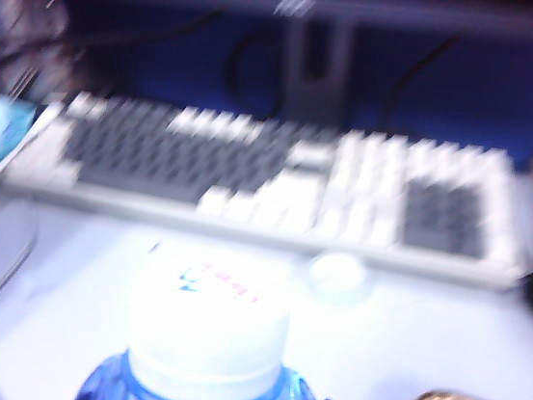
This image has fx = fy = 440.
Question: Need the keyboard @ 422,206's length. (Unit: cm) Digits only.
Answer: 42.7

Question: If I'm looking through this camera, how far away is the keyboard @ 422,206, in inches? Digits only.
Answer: 13.6

